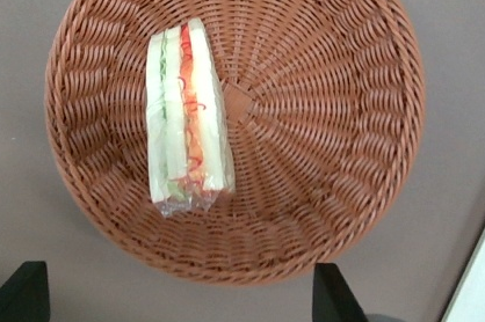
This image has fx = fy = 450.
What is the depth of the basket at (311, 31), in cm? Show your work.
Actual size ≈ 28.9 cm
Edges: (45, 97), (422, 97)
Size in pixels = 422 - 45 = 377 px
Depth = focal length × actual size / size in pixels = 450 × 28.9 / 377 = 34.5 cm
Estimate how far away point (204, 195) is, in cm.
28.2
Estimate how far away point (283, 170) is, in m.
0.395
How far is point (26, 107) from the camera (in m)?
0.402
